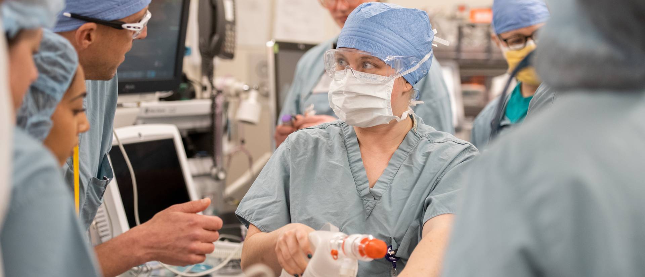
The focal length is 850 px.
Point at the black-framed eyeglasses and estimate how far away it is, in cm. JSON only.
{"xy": [117, 24], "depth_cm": 177.6}
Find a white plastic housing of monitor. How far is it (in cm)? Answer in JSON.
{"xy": [112, 196], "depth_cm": 212.3}
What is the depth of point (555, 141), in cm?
119.8
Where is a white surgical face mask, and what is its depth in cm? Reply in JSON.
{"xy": [366, 97], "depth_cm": 189.6}
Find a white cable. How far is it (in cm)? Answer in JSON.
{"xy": [134, 179], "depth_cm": 218.0}
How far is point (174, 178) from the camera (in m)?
2.320
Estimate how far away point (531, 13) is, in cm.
245.8
